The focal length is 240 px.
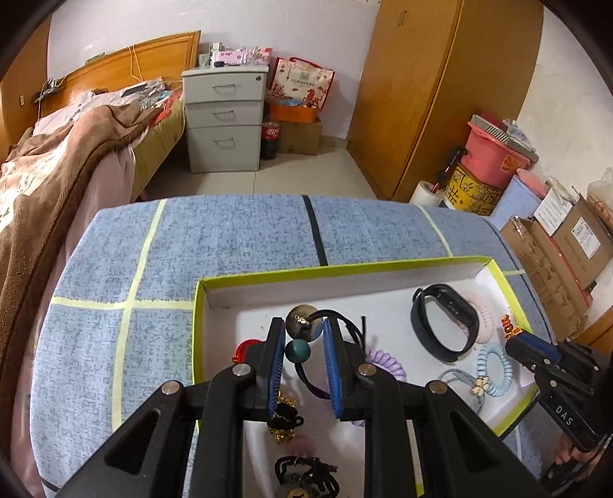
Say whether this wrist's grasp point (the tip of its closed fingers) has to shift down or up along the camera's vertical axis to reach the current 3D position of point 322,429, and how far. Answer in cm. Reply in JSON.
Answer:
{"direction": "down", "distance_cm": 6.3}

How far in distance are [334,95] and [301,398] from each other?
5.498 feet

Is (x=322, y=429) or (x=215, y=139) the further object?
(x=215, y=139)

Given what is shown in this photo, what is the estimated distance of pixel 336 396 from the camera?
0.232 feet

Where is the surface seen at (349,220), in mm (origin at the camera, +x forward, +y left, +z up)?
(232, -47, 44)

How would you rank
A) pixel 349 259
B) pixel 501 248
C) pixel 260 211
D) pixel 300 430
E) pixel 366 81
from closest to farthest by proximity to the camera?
pixel 300 430 → pixel 349 259 → pixel 260 211 → pixel 501 248 → pixel 366 81

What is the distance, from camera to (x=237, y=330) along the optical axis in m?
0.147

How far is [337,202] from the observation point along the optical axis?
24.9 cm

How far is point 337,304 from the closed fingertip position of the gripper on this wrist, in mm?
48

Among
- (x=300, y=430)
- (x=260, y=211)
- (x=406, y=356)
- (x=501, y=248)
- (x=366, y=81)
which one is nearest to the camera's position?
(x=300, y=430)

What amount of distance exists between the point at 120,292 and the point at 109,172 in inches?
19.36

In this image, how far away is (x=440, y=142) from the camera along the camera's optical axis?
76.9 cm

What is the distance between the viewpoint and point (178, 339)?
5.33 inches

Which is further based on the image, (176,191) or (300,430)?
(176,191)

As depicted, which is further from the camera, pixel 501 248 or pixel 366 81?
pixel 366 81

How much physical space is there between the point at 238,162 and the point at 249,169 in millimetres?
76

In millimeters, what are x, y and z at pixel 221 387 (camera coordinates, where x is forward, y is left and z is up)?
(68, 27, -41)

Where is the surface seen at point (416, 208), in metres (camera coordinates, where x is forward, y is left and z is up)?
(0.275, -0.147, 0.072)

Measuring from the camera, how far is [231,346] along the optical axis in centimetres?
13.9

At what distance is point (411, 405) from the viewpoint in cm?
6.3

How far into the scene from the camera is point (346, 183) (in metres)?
1.275

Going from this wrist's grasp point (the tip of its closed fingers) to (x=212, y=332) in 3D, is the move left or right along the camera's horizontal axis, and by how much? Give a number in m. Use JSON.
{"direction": "left", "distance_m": 0.058}

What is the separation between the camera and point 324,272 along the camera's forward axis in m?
0.153

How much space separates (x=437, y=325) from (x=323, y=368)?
10.6 cm

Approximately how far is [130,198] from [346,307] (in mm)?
658

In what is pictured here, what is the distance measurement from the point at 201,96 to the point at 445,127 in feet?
3.483

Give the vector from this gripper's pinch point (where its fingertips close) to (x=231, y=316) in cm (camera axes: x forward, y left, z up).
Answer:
(2.2, 4.8, -0.1)
